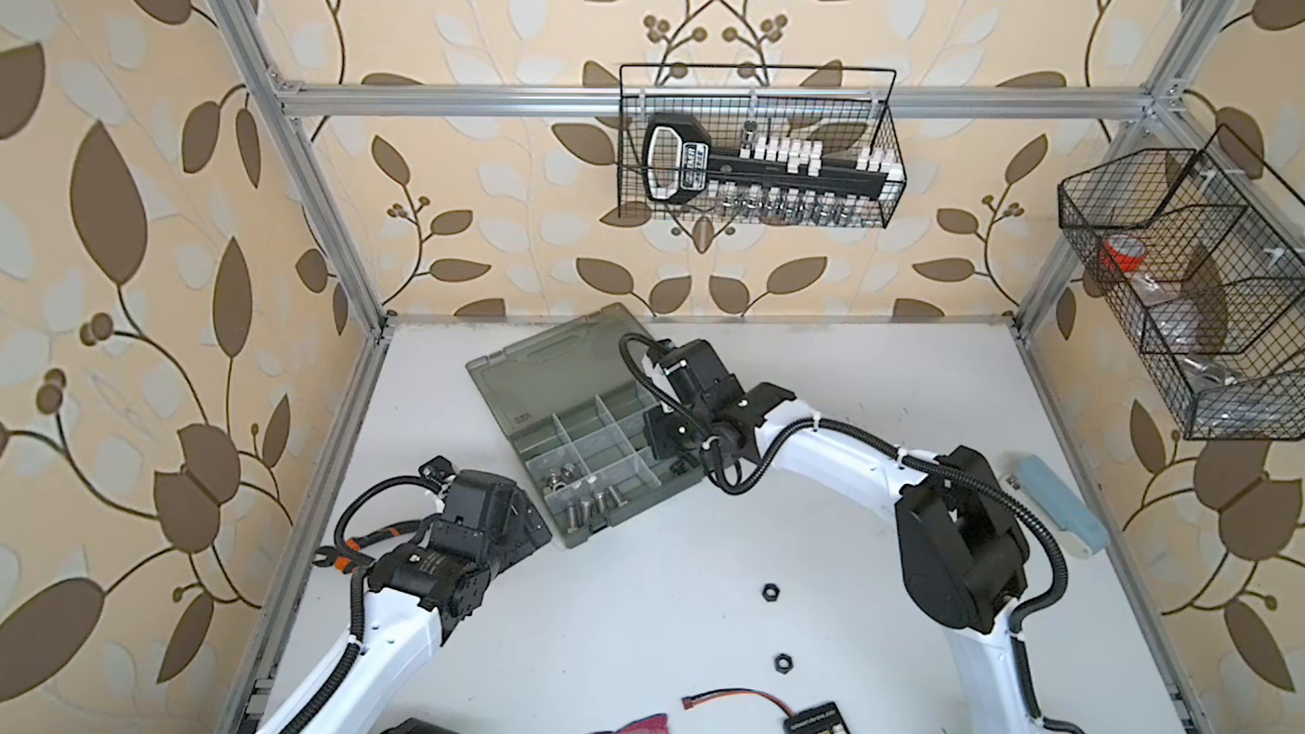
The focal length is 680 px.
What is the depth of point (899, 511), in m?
0.544
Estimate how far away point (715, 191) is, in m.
0.895
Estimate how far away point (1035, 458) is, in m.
0.975
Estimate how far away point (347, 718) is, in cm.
46.8
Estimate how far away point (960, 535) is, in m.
0.577
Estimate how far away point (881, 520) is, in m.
0.590
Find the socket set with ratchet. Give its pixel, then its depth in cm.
(752, 179), 86.1 cm
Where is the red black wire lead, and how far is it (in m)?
(687, 701), 0.823 m
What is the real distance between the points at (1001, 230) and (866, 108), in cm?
35.4
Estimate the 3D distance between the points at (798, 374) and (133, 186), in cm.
94.1
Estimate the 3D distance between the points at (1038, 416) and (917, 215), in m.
0.378
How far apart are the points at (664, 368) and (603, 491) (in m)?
0.289
